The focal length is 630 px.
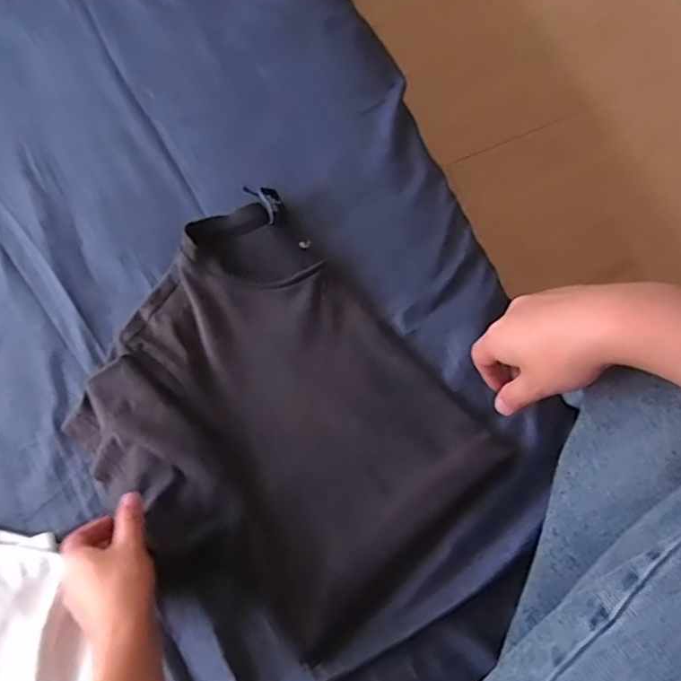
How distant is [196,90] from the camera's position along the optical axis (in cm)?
68.1

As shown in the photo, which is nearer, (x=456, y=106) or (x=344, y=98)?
(x=344, y=98)

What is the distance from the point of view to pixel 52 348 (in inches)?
23.80

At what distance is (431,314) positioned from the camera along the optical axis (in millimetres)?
597

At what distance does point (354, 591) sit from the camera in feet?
1.69

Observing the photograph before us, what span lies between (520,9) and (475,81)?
0.510 feet

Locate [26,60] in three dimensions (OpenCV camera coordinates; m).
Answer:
(-0.347, -0.310, 0.698)

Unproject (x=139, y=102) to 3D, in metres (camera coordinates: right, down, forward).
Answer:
(-0.217, -0.257, 0.680)

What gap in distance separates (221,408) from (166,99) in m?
0.35

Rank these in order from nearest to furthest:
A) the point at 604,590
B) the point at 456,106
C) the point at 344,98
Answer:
the point at 604,590 → the point at 344,98 → the point at 456,106

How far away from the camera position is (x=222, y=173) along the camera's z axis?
649mm

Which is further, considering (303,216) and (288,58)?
(288,58)

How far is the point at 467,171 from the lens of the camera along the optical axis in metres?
1.33

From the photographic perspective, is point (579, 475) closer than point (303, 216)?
Yes

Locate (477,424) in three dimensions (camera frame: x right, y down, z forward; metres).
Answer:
(0.120, 0.073, 0.546)

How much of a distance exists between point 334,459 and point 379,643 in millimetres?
151

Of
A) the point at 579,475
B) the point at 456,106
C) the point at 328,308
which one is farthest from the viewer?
the point at 456,106

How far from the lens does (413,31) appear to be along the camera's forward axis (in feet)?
4.17

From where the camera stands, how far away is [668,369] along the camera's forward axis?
1.086ft

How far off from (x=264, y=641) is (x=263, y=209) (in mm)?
386

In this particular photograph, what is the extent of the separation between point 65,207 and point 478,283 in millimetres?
426

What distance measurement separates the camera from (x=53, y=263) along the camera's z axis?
2.066 ft

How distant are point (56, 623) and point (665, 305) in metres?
0.51
